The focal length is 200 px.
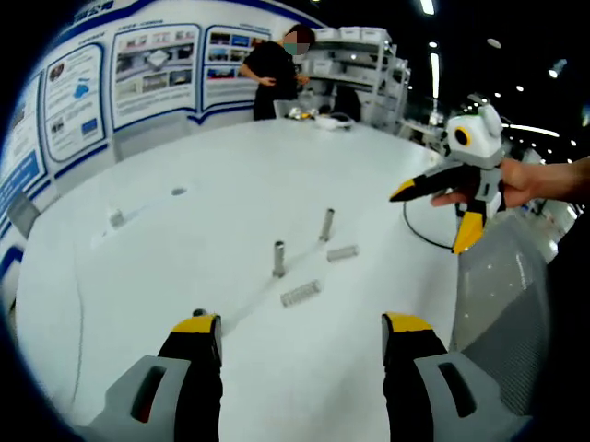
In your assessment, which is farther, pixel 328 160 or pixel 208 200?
pixel 328 160

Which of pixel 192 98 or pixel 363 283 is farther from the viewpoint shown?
pixel 192 98

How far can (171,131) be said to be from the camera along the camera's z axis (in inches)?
29.96

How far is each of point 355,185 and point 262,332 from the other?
1.399ft

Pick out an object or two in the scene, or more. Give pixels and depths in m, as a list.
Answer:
- metal pins (278,259): 0.234 m

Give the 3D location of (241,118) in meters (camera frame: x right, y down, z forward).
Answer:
(-0.748, -1.421, 2.242)

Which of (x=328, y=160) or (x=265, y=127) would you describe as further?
(x=265, y=127)

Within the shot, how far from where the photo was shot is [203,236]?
300mm

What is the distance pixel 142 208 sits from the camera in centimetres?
34.0

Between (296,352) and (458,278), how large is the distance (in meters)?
0.322

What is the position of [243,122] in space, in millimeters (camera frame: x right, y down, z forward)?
(-733, -1389, 2294)

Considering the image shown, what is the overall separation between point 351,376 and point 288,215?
11.30 inches

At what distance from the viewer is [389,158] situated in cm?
76.4

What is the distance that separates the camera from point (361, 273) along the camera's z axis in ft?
0.899

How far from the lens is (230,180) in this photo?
46.0cm

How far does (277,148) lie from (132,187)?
517 mm

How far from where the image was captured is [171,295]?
8.21 inches

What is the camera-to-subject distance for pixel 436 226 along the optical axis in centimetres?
39.4
